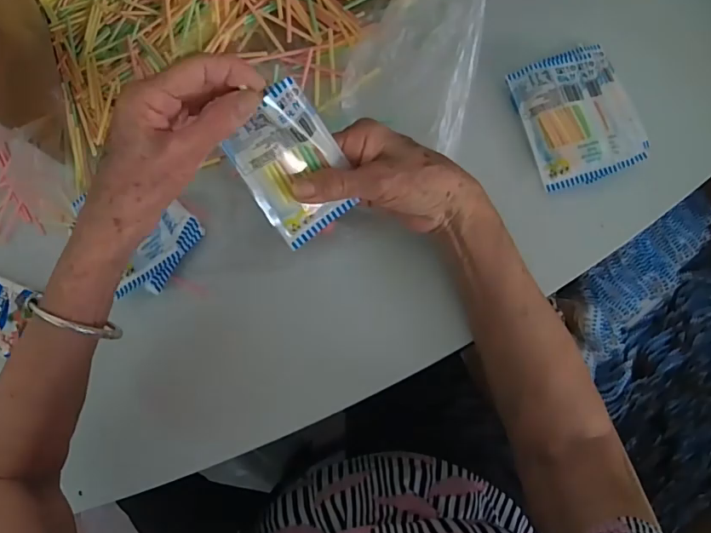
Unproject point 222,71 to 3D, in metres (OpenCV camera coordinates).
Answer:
(-0.069, -0.106, 0.263)

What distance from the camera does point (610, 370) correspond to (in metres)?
0.575

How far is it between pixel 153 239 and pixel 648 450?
623 mm

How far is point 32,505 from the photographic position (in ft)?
0.826

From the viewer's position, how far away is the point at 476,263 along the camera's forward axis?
34.3cm

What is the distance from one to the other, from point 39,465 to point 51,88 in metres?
0.325

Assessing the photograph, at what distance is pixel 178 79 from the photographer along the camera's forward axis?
9.89 inches

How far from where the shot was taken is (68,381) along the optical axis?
274 millimetres

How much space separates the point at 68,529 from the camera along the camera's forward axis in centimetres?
28.0

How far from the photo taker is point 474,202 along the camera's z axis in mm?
335

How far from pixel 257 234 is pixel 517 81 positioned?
0.248 meters

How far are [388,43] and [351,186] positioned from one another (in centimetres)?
15.1

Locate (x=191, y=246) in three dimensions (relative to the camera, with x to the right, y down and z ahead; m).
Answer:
(-0.130, -0.016, 0.401)

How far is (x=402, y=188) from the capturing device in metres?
0.320

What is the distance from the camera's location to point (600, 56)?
40.8 cm

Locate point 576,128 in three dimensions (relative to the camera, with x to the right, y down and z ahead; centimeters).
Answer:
(18.3, -10.5, 38.4)
